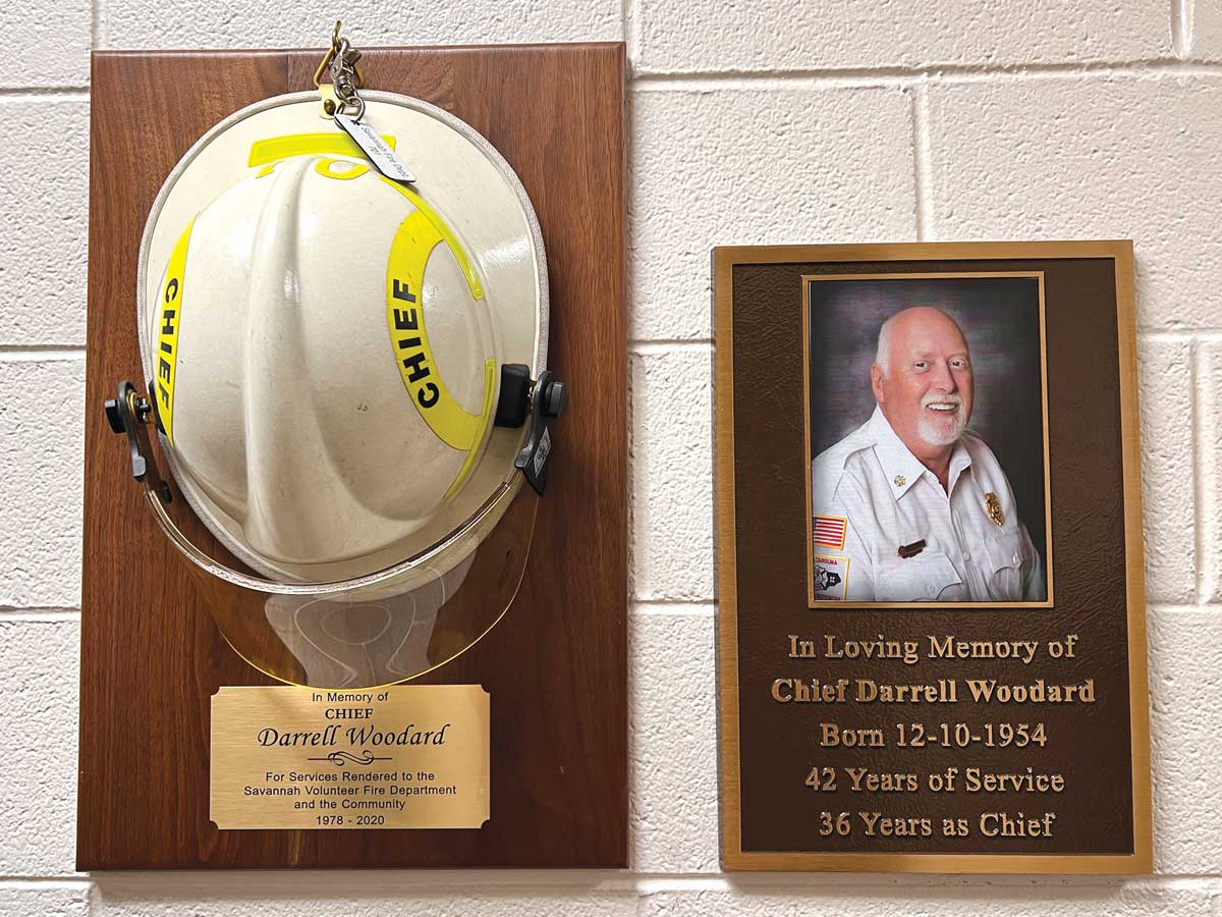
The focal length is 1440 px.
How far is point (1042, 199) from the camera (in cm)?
109.1
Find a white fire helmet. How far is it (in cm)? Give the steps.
Location: (347, 385)
Endpoints: (318, 97), (367, 684)
Span in pixels = √((367 − 318)² + (684 − 97)²) = 589 px
Physical span ≈ 38.8 cm
Depth = focal length × physical span ÷ span in pixels = 1440 × 38.8 ÷ 589 = 94.9 cm
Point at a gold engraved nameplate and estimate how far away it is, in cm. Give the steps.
Location: (349, 758)
Endpoints: (213, 758), (487, 756)
Span in pixels = √((487 − 213)² + (758 − 756)²) = 274 px
Physical span ≈ 20.2 cm
Depth = focal length × physical span ÷ span in pixels = 1440 × 20.2 ÷ 274 = 106.2 cm
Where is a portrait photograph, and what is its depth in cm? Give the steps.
Location: (927, 438)
Endpoints: (919, 274), (936, 601)
Span in pixels = √((936 − 919)² + (601 − 274)²) = 327 px
Physical span ≈ 24.5 cm
Depth = focal length × physical span ÷ span in pixels = 1440 × 24.5 ÷ 327 = 107.9 cm
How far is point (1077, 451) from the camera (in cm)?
107.2
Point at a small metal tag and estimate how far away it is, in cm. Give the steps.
Location: (375, 148)
Endpoints: (336, 111), (411, 182)
Span in pixels = √((411 − 336)² + (182 − 111)²) = 103 px
Physical span ≈ 7.1 cm
Depth = focal length × physical span ÷ span in pixels = 1440 × 7.1 ÷ 103 = 99.3 cm
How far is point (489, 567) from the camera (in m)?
1.021
